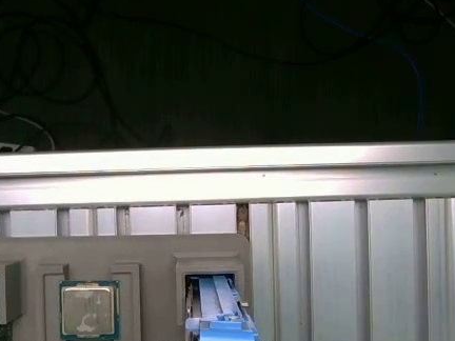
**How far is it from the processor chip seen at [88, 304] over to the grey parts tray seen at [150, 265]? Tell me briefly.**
Straight line: 4.5 centimetres.

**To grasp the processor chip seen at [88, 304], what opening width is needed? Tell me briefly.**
About 3.5 centimetres, judging by the image.

